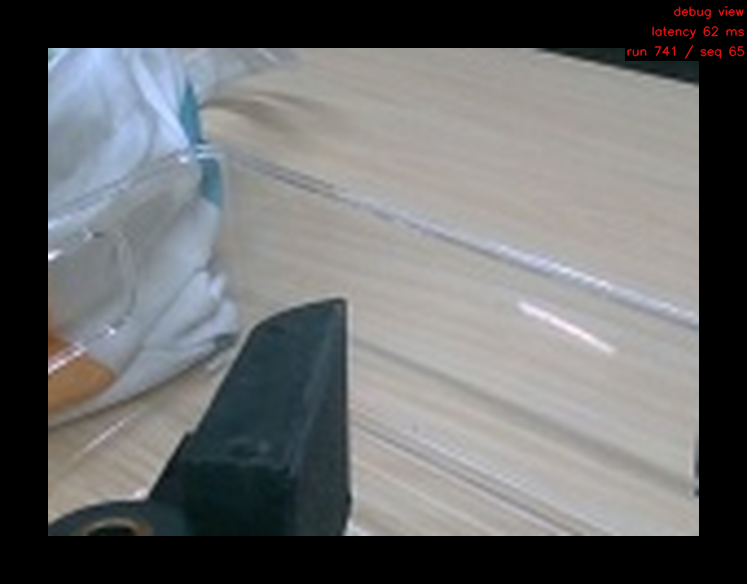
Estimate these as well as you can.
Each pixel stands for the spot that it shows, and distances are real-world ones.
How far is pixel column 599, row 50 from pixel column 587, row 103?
~1535 millimetres.
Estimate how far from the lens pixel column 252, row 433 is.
~78 millimetres.
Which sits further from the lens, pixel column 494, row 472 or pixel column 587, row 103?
Pixel column 587, row 103.
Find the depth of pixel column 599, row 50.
~1940 millimetres.
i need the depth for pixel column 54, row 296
~272 millimetres.
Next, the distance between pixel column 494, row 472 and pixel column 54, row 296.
~134 millimetres.
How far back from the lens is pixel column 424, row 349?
~327 millimetres.
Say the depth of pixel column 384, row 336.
~334 millimetres.
